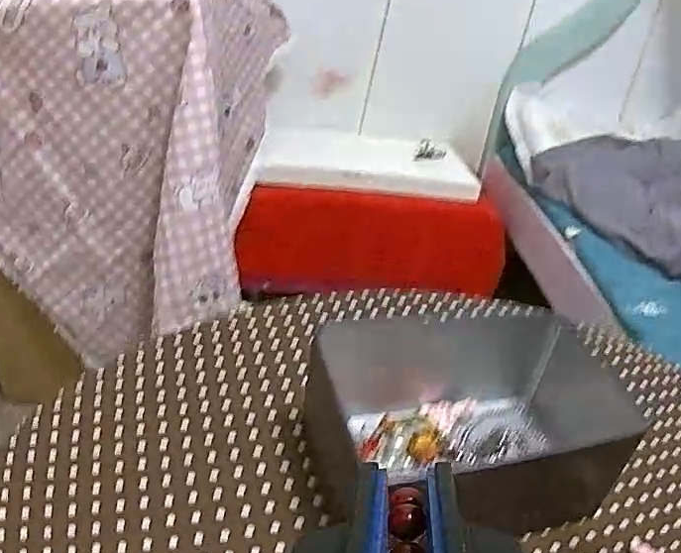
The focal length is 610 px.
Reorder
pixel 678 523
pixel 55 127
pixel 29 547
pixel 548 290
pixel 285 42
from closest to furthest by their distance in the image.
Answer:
1. pixel 29 547
2. pixel 678 523
3. pixel 55 127
4. pixel 548 290
5. pixel 285 42

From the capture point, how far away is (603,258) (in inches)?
47.18

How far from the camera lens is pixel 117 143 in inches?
35.54

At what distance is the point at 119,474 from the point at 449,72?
62.31 inches

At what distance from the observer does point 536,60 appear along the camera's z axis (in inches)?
63.62

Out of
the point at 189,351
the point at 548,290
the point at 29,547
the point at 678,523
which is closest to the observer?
the point at 29,547

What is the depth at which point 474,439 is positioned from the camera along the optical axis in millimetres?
320

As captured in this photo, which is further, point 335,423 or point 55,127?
point 55,127

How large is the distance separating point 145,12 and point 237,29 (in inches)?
15.07

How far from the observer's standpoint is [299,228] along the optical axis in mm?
1462

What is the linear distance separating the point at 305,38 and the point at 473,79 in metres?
0.49

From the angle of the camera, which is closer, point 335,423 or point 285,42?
point 335,423

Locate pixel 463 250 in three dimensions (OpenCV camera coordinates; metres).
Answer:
(0.312, -0.070, 1.547)

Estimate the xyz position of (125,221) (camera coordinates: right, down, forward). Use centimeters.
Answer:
(-35.1, -9.3, 95.6)

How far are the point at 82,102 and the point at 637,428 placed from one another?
889 mm

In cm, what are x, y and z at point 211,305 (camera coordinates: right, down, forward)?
(-21.0, 4.5, 98.3)

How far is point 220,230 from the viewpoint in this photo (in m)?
0.95

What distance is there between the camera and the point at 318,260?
1.52 m

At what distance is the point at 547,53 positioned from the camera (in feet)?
5.27

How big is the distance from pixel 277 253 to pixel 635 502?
49.22 inches

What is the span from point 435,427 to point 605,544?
112 millimetres

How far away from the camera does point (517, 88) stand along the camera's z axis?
164.3 centimetres

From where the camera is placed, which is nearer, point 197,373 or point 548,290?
point 197,373
